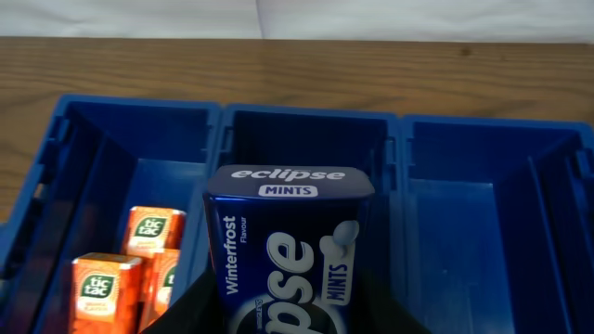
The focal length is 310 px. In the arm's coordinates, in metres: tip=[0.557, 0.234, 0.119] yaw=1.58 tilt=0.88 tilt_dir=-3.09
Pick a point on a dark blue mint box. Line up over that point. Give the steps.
Dark blue mint box: at (289, 242)
Where the gripper would land: (296, 263)
Offset right in the picture: about 0.000 m
Offset up in the picture: about 0.001 m
Picture right, in the arm's axes = (cos(yaw), sin(yaw)) = (cos(1.58), sin(1.58)) = (-0.009, 1.000)
Picture up, in the arm's axes = (-sin(yaw), cos(yaw)) = (-1.000, -0.009)
Move = offset right * picture right + offset up * picture up = 0.000 * (-0.009, 1.000) + 0.001 * (-1.000, -0.009) = (-0.001, 0.000) m
Goal = tip + move = (0.557, 0.234) + (-0.001, 0.000) = (0.556, 0.234) m
Distance to move = sqrt((-0.001)^2 + 0.000^2) = 0.001 m
Lined up already (within 0.02 m)? 0.001 < 0.02, so yes
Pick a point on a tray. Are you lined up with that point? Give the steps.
Tray: at (483, 186)
Where the gripper would land: (296, 263)
Offset right in the picture: about 0.134 m
Offset up in the picture: about 0.068 m
Picture right, in the arm's axes = (cos(yaw), sin(yaw)) = (cos(1.58), sin(1.58)) = (-0.009, 1.000)
Picture up, in the arm's axes = (-sin(yaw), cos(yaw)) = (-1.000, -0.009)
Move = offset right * picture right + offset up * picture up = 0.134 * (-0.009, 1.000) + 0.068 * (-1.000, -0.009) = (-0.069, 0.133) m
Goal = tip + move = (0.557, 0.234) + (-0.069, 0.133) = (0.488, 0.367) m
Distance to move = sqrt((-0.069)^2 + 0.133^2) = 0.150 m
Lined up (within 0.02 m)? 0.150 >= 0.02, so no
